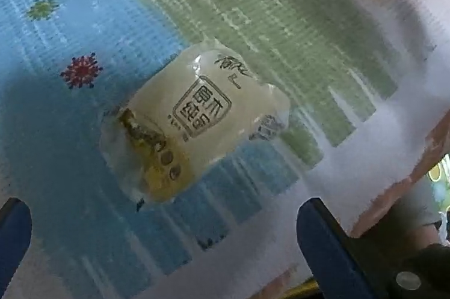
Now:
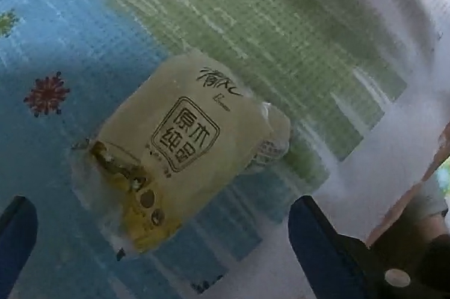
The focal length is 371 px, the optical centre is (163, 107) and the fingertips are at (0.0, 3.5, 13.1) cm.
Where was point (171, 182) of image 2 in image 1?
[188, 145]
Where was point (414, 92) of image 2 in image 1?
[405, 94]
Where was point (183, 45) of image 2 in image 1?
[203, 37]
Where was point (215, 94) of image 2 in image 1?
[229, 74]
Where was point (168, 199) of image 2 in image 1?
[184, 158]
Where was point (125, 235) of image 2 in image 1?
[144, 189]
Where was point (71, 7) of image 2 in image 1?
out of view
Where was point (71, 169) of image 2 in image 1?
[101, 133]
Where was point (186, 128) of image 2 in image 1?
[203, 102]
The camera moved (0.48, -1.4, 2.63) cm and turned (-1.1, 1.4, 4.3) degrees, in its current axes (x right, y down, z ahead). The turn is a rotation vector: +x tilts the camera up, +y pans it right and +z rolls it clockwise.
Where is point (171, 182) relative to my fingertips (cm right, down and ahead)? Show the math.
In image 1: (188, 145)
Lens distortion: small
Corrected for the turn = (188, 145) rotated by (1.1, -1.4, -4.3) degrees = (181, 136)
Disparity in y = 136 - 182 = -46 px
Pixels from centre = 136 - 107 = 29 px
Depth = (focal length · move down - pixels from centre · move ahead) / disparity = (371 · (-1.4) - 29 · 2.63) / (-46) = (-519.4 - 76.27) / (-46) = -595.67 / (-46) = 12.9 cm
Right of the camera = (x - centre x) · depth / focal length = (171 - 163) · 12.9 / 371 = 0.3 cm
Down from the camera = (y - centre y) · depth / focal length = (182 - 107) · 12.9 / 371 = 2.6 cm
Offset = (right, down, depth) - fingertips = (0.3, 2.6, 12.9) - (0.0, 3.5, 13.1) = (0.3, -0.9, -0.2) cm
If I closed now, would that point be between the fingertips? yes
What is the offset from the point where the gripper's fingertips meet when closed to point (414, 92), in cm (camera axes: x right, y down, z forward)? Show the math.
In image 1: (405, 94)
Lens distortion: too large to triangulate
Depth ≈ 16.5 cm
Right of the camera ≈ 13.5 cm
Down from the camera ≈ -0.8 cm
Offset = (right, down, depth) - fingertips = (13.5, -0.8, 16.5) - (0.0, 3.5, 13.1) = (13.5, -4.3, 3.4) cm
If I closed now, would that point be between the fingertips? no
